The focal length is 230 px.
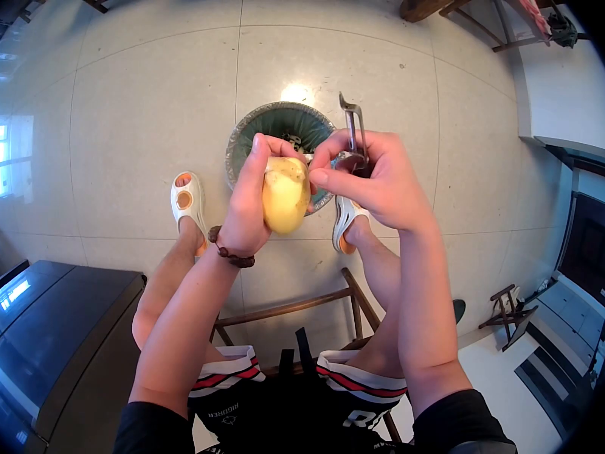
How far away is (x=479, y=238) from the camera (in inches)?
38.15

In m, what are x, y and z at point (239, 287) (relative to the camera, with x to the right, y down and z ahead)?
(-0.242, 0.239, 0.866)

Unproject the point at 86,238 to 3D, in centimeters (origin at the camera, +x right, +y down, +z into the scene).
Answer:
(-98.2, 6.1, 71.5)

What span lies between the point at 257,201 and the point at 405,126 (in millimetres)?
785

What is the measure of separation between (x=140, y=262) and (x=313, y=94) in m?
0.923

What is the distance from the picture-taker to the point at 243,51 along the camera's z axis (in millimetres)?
602

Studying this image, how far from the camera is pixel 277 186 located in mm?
223

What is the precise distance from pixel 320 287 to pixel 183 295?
2.444ft

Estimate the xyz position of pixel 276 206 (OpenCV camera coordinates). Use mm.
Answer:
(-25, -20, 227)

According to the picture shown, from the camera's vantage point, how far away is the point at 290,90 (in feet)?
2.199

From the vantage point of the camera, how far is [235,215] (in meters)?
0.201

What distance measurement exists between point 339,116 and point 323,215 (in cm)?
35.4

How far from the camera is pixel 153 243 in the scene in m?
0.771

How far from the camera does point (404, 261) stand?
0.252 meters

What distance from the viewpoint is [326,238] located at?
2.795 ft

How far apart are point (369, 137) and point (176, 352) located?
0.313m

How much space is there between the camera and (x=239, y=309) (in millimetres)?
902

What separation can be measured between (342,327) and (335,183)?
0.997m
